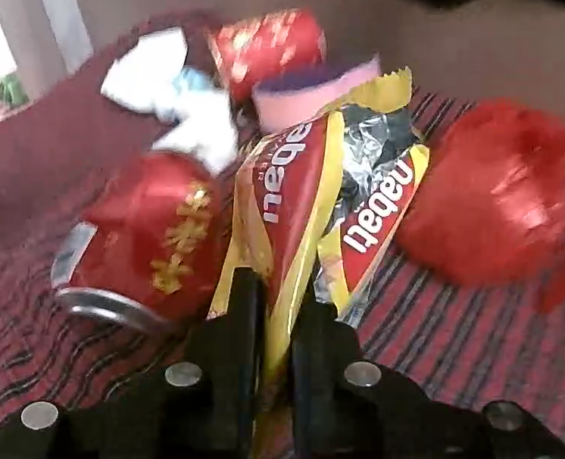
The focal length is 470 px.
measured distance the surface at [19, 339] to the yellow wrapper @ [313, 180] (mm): 226
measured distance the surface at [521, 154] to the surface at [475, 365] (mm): 99
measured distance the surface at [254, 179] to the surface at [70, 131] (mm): 345
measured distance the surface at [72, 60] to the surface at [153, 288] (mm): 737
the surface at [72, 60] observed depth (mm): 766
